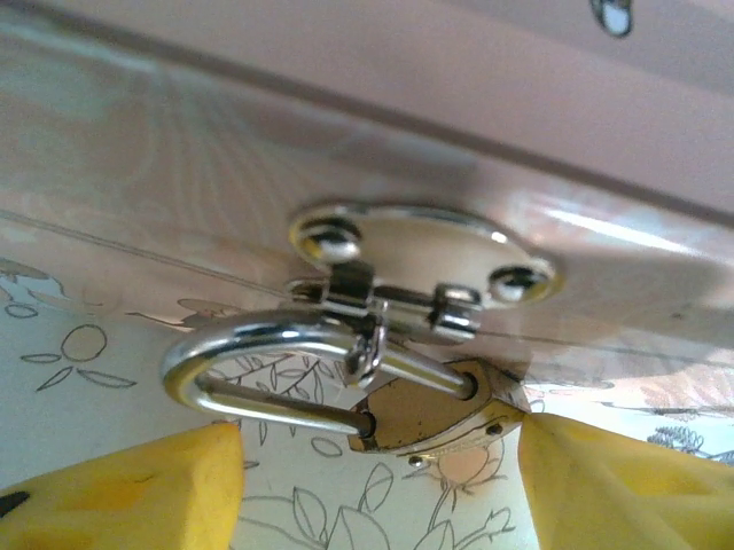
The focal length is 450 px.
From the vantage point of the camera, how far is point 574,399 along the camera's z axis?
0.355ft

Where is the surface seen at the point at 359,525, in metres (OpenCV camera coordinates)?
(-0.003, 0.055, 0.097)

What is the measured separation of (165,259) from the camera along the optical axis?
2.63 inches

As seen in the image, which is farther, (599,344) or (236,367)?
(236,367)

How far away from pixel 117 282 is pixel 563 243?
0.072 metres

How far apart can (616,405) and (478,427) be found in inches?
1.59

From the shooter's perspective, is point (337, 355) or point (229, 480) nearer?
point (337, 355)

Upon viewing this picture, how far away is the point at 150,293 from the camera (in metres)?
0.081

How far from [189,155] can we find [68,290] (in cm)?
5.9

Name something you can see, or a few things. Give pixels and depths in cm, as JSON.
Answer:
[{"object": "padlock", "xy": [430, 418], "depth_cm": 9.2}]

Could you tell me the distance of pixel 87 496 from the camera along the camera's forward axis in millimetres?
67

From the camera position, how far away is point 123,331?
0.322 feet

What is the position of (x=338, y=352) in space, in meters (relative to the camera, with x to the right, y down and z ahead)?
(-0.005, 0.011, 0.063)

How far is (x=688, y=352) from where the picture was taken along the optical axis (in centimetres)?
6.9

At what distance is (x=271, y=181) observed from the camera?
0.152ft

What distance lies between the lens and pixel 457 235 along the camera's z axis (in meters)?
0.048

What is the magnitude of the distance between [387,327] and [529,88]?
0.132ft

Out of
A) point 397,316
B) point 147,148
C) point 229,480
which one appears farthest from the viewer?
point 229,480
